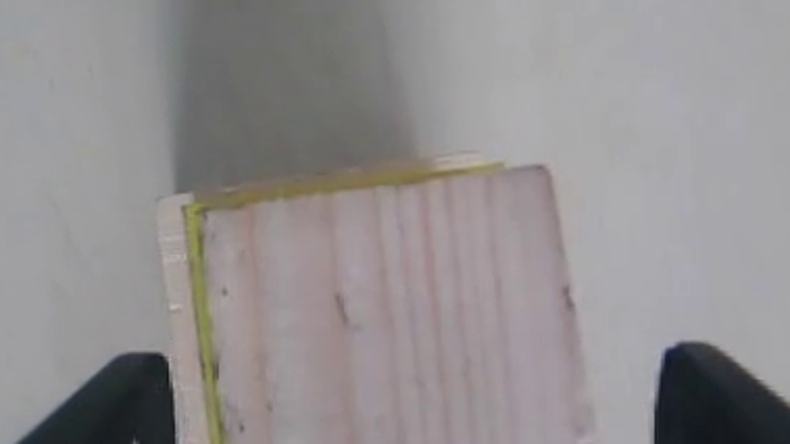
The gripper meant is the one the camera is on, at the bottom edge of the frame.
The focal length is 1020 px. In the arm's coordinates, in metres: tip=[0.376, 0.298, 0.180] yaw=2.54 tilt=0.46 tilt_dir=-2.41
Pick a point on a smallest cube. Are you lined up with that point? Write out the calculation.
Smallest cube: at (386, 407)
Going straight down, the gripper lands at: (401, 409)
Error right in the picture ≈ -0.001 m
Error up in the picture ≈ 0.000 m
Picture right, in the arm's axes = (cos(yaw), sin(yaw)) = (cos(2.54), sin(2.54)) = (-0.824, 0.566)
Picture up, in the arm's axes = (-sin(yaw), cos(yaw)) = (-0.566, -0.824)
Move = error right × picture right + error up × picture up = -0.001 × (-0.824, 0.566) + 0.000 × (-0.566, -0.824) = (0.001, -0.001) m
New position = tip + move = (0.376, 0.298) + (0.001, -0.001) = (0.377, 0.297) m
Distance to move = √(0.001² + (-0.001)²) = 0.001 m
Lined up (within 0.02 m)? 0.001 < 0.02, so yes
